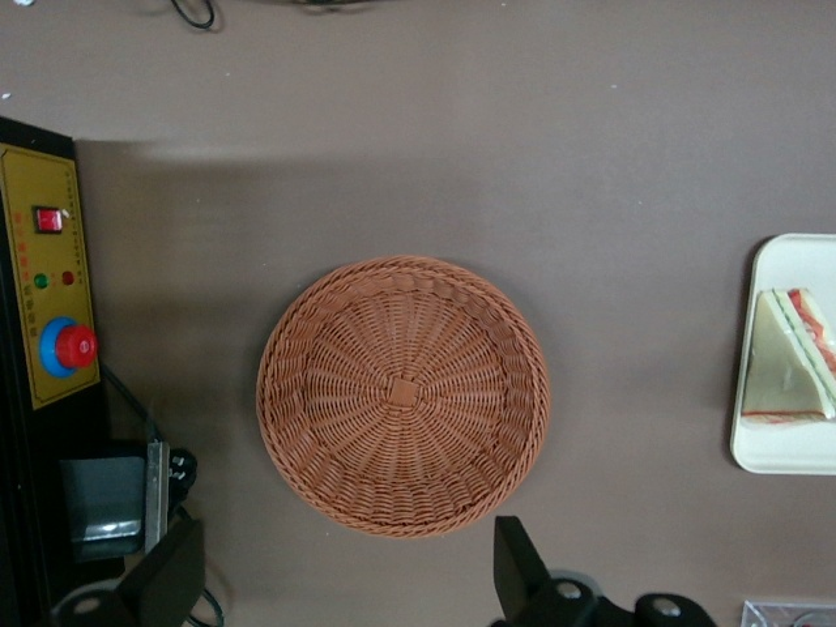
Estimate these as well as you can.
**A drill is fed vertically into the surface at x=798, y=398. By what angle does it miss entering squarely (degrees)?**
~74 degrees

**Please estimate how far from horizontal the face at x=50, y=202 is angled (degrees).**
~86 degrees

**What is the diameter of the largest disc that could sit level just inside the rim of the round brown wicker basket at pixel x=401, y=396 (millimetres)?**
~273 millimetres

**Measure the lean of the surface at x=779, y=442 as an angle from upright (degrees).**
~89 degrees

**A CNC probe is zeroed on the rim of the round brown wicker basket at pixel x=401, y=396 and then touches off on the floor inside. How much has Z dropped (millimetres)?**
~46 millimetres

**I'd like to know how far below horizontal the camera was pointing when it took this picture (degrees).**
~82 degrees

